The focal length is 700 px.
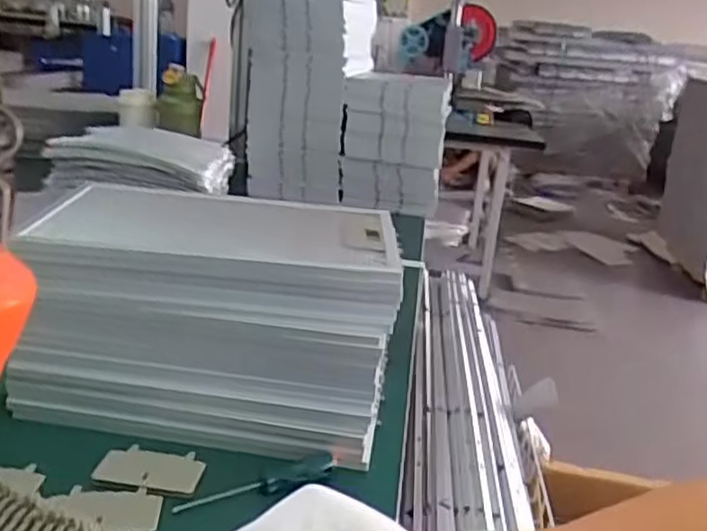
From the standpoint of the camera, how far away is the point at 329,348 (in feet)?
1.966

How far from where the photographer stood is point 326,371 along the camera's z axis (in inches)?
23.86

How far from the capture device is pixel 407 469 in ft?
2.779

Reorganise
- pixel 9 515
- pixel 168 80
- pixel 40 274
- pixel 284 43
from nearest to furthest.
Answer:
1. pixel 9 515
2. pixel 40 274
3. pixel 284 43
4. pixel 168 80

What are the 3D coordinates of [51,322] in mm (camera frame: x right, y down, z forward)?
(-268, 51, 620)

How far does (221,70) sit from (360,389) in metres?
1.001

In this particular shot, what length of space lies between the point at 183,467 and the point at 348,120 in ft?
3.163

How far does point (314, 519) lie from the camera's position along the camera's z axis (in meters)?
0.252

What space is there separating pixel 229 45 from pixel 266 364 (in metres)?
0.903

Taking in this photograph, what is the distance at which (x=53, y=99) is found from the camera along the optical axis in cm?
247.3

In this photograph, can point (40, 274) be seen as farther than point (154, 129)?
No

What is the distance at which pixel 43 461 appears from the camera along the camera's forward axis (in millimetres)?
661

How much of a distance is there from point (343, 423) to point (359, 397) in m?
0.028

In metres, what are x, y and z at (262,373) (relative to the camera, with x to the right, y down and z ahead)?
(-0.080, 0.095, 0.613)

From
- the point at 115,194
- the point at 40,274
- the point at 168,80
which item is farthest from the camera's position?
the point at 168,80

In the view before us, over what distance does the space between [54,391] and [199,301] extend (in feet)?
0.557

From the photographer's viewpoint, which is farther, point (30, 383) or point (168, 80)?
point (168, 80)

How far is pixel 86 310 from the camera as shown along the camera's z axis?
61.3 centimetres

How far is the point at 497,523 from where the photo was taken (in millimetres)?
754

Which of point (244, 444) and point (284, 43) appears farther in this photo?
point (284, 43)

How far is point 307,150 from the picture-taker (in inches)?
56.82

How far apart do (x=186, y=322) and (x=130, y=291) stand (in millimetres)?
55

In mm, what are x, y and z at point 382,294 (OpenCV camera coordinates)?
(25, 25, 592)
